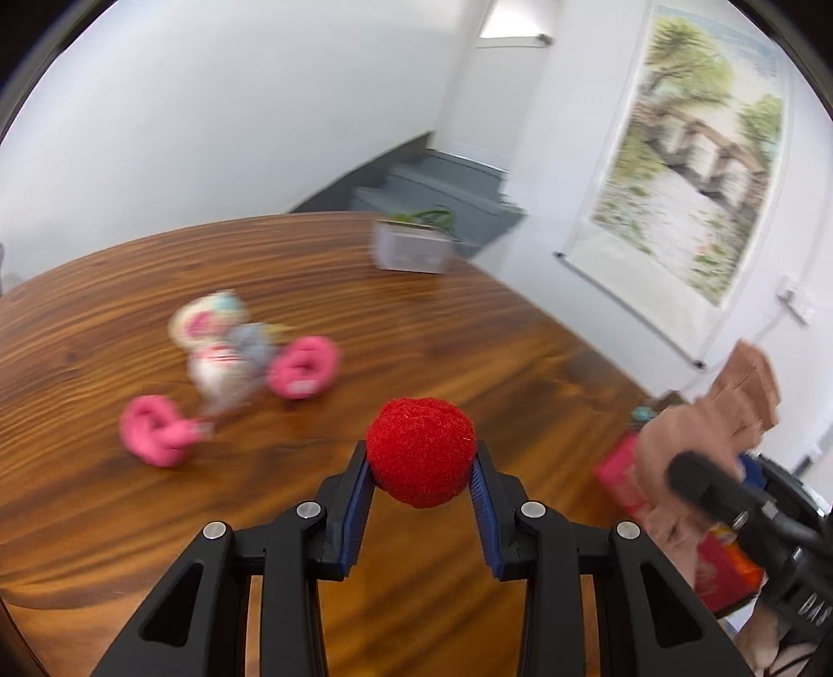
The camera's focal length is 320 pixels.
Do you know how wide the fuzzy red ball is? Tell me briefly.
Somewhere near 38 millimetres.
